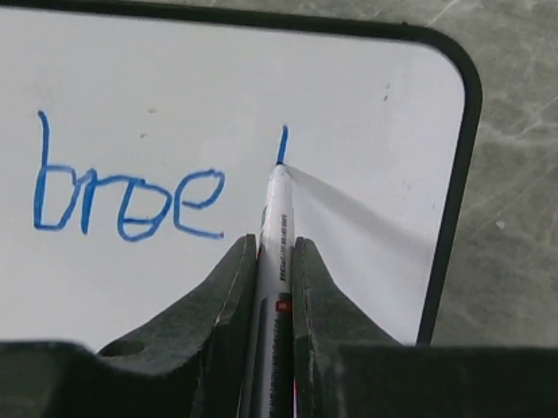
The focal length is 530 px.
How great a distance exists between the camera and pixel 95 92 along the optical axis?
192 mm

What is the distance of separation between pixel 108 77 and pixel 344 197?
0.095m

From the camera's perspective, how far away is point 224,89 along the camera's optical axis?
0.184m

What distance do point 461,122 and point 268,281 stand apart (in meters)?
0.093

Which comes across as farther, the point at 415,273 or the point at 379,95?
the point at 415,273

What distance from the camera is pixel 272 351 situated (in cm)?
10.4

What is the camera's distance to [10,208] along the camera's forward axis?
218mm

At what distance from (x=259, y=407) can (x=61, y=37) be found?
15.1 centimetres

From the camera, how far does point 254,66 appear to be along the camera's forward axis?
17.9cm

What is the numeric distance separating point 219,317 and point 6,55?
150mm

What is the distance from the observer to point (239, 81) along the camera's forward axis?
7.18 inches

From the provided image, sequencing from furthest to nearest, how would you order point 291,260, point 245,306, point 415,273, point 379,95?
point 415,273
point 379,95
point 291,260
point 245,306

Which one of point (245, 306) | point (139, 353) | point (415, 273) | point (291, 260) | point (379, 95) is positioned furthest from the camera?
point (415, 273)

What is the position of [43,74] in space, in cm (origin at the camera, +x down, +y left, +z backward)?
(-4.9, 8.5, -19.2)

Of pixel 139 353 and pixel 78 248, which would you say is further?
pixel 78 248

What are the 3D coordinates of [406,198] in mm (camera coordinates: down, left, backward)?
(-4, -46, -190)

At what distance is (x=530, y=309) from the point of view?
0.303 metres

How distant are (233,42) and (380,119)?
56 millimetres

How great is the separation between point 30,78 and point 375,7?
24.9 cm

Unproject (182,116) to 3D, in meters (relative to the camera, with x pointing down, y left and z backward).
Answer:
(-0.033, 0.034, -0.191)

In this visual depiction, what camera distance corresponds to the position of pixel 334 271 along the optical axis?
0.206 meters

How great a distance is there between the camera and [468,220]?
1.052ft
